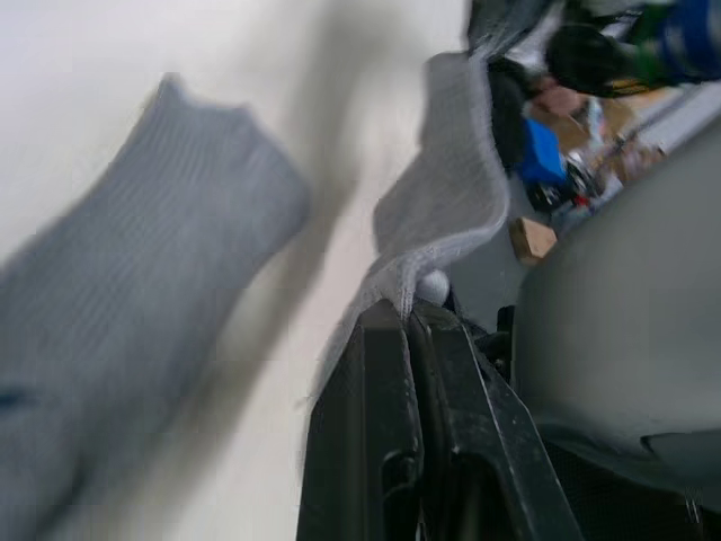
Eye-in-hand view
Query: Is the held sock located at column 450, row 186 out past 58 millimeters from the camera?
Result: yes
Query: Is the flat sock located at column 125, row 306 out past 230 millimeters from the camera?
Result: no
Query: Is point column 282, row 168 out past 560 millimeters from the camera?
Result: no
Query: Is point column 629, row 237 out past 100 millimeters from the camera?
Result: yes
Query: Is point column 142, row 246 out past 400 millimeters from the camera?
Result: no
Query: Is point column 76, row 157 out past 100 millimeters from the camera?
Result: yes
